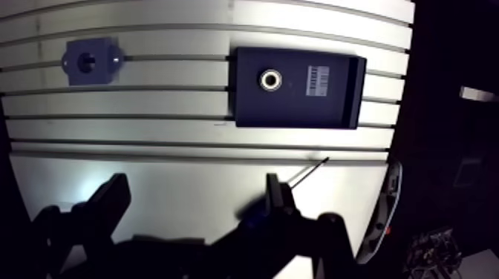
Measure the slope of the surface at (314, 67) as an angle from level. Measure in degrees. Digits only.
1
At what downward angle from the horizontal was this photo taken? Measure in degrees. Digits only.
68
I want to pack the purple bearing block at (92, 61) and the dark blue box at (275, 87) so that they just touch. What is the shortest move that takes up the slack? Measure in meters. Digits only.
0.18
